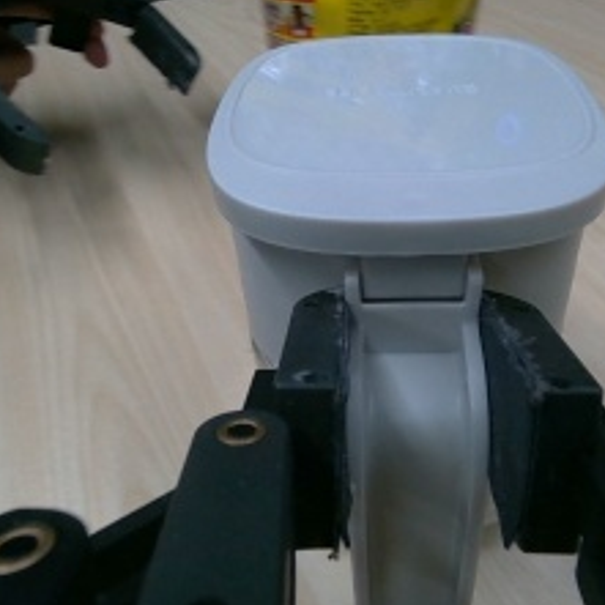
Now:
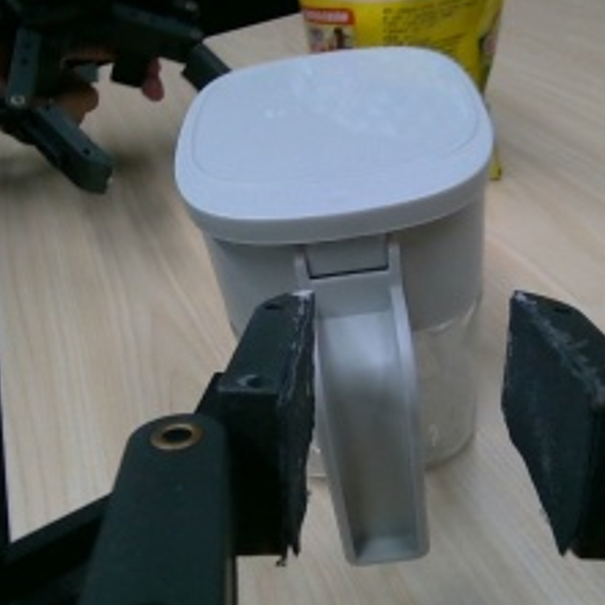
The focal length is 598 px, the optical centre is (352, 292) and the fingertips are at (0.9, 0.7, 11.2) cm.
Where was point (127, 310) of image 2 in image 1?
[52, 309]
